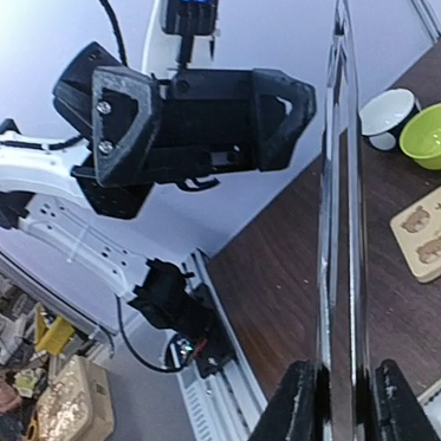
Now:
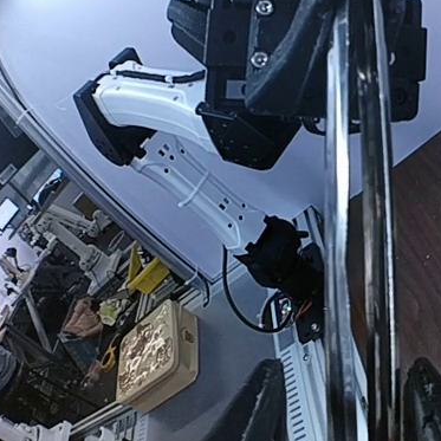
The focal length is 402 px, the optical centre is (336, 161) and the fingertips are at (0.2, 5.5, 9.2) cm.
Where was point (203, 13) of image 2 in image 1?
[83, 92]
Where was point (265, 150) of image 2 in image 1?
[130, 204]
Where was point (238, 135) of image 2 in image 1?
[107, 192]
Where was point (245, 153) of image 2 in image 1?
[114, 206]
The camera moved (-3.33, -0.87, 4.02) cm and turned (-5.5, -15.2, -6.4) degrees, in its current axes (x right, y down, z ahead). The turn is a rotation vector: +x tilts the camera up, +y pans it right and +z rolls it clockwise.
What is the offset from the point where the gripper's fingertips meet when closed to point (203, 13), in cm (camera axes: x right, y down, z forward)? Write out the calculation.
In image 1: (83, 92)
Lens distortion: too large to triangulate
Estimated depth ≈ 23.3 cm
Right of the camera ≈ -8.4 cm
Down from the camera ≈ -9.3 cm
Offset = (right, down, depth) − fingertips = (-8.4, -9.3, 23.3) − (0.2, 5.5, 9.2) = (-8.6, -14.8, 14.1) cm
Would the fingertips close on that exact spot? no
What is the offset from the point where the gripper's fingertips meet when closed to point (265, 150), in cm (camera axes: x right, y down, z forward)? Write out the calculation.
In image 1: (130, 204)
Lens distortion: too large to triangulate
Estimated depth ≈ 29.9 cm
Right of the camera = (x − centre x) × depth ÷ focal length = (265 − 336) × 29.9 ÷ 402 = -5.3 cm
Down from the camera = (y − centre y) × depth ÷ focal length = (150 − 161) × 29.9 ÷ 402 = -0.8 cm
Offset = (right, down, depth) − fingertips = (-5.3, -0.8, 29.9) − (0.2, 5.5, 9.2) = (-5.5, -6.3, 20.7) cm
Would the fingertips close on that exact spot? no
